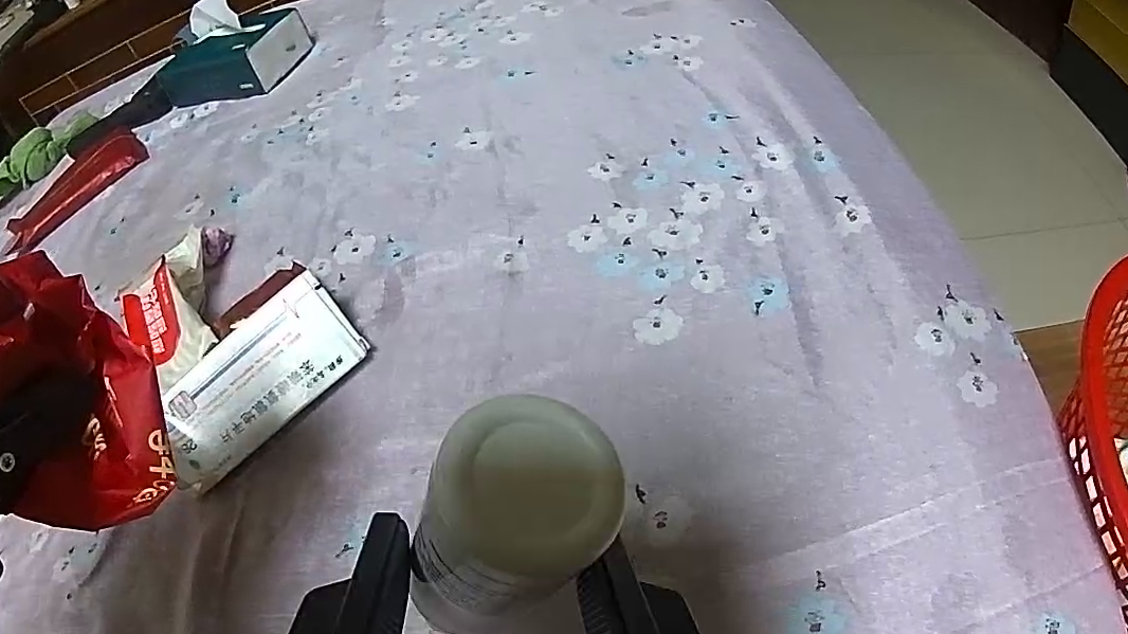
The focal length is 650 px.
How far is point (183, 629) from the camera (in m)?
0.245
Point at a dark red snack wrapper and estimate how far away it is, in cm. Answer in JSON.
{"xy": [25, 319], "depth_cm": 13.9}
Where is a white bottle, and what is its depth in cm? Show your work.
Location: (526, 482)
Edge pixels: (425, 496), (610, 544)
Size in the image = √((610 − 425)² + (544 − 496)²) = 191 px
Physical size ≈ 2.7 cm
Depth = focal length × physical size / size in the image = 650 × 2.7 / 191 = 9.2 cm
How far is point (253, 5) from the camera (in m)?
0.989
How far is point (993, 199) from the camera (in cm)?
115.1
